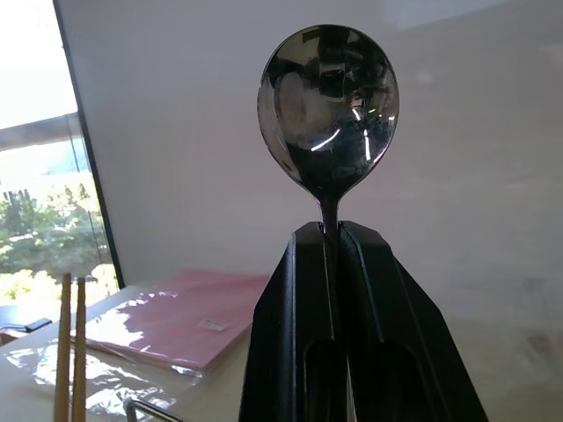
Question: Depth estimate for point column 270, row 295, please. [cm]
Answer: 7.0 cm

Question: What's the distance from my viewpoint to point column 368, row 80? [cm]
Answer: 10.6 cm

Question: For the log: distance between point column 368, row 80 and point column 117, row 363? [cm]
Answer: 51.8 cm

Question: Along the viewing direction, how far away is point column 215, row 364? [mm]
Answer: 448 mm

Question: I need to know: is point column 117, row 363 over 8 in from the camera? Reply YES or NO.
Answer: YES

